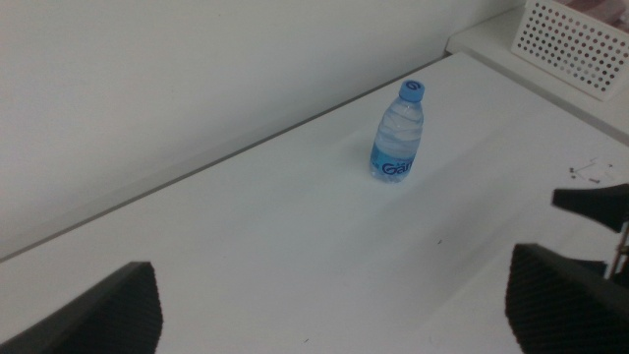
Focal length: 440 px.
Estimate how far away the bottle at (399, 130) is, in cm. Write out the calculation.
True span ≈ 6.0 cm
Opposite edges: (379, 124), (420, 137)
Span in the image = √((420 - 379)² + (137 - 124)²) = 43 px
Depth = focal length · true span / span in the image = 440 · 6.0 / 43 = 61.4 cm
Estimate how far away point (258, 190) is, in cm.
67.8
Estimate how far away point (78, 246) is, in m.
0.58
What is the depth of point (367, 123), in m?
0.78
